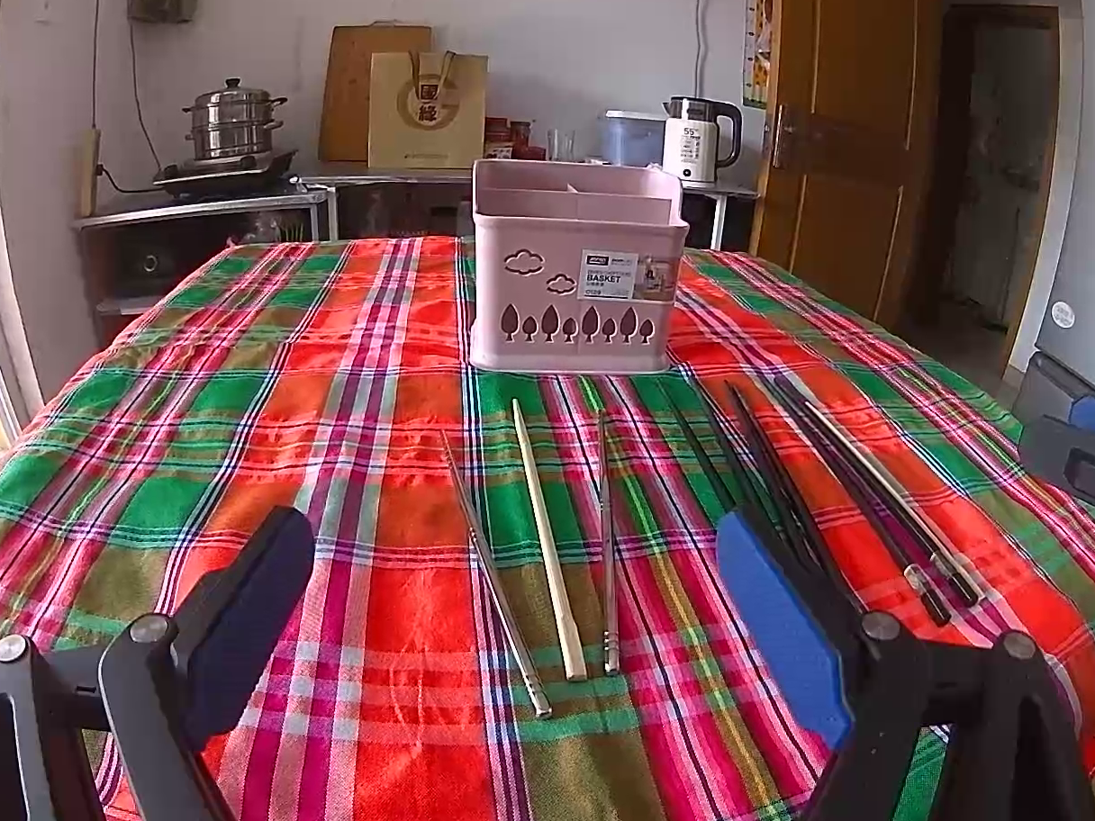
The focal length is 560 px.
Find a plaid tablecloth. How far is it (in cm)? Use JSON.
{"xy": [310, 449], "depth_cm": 28.6}
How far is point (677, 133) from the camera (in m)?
1.299
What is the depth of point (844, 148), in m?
1.374
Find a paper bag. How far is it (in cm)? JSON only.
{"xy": [427, 112], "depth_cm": 134.0}
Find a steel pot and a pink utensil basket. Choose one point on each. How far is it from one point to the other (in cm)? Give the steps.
Steel pot: pixel (233, 125), depth ≈ 122.4 cm
Pink utensil basket: pixel (577, 269), depth ≈ 36.4 cm
Difference across the image ≈ 96.0 cm
Depth difference = 122.4 - 36.4 = 86.0 cm
Straight-line distance = sqrt(difference across the image^2 + depth difference^2) = sqrt(96.0^2 + 86.0^2) = 128.9 cm
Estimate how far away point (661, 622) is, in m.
0.197
